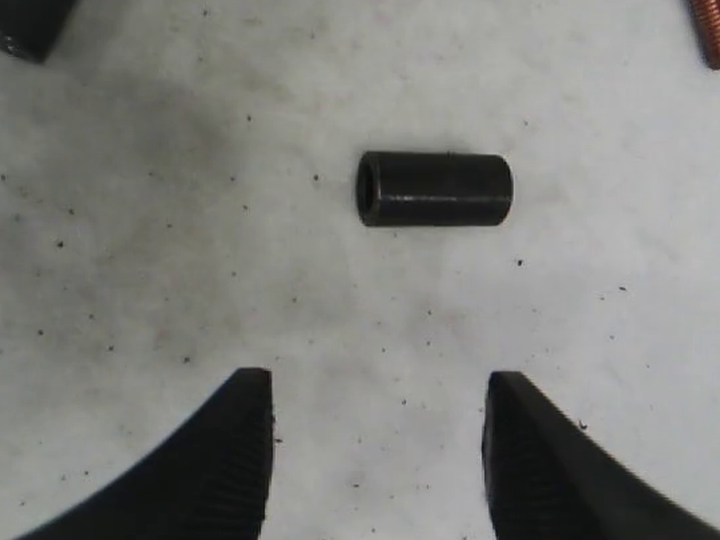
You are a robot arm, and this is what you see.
Which sits in front relative to the camera, the point at [513, 419] or the point at [466, 286]? The point at [513, 419] is closer.
Of the point at [548, 479] and the point at [290, 224], which has the smaller depth? Going with the point at [548, 479].
Quick one: depth of the point at [537, 47]? Close to 167 millimeters.
Please tell me the depth of the point at [298, 83] as seen from the camera. Maybe 151 millimeters.
The point at [467, 471] — depth? That's 169 millimeters.
